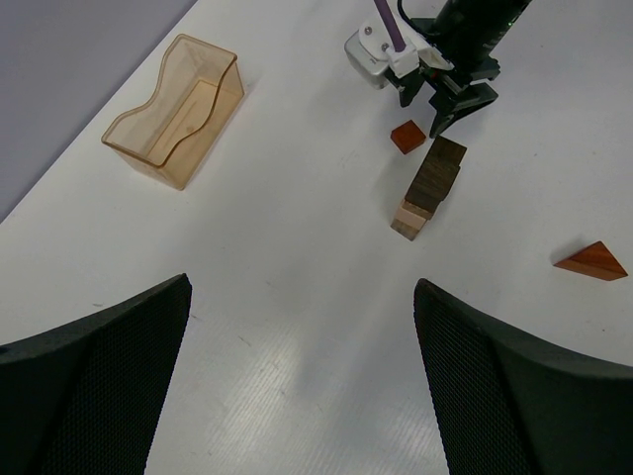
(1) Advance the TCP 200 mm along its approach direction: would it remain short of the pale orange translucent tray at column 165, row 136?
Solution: yes
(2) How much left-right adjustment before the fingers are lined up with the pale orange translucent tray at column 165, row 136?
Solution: About 0.184 m left, I think.
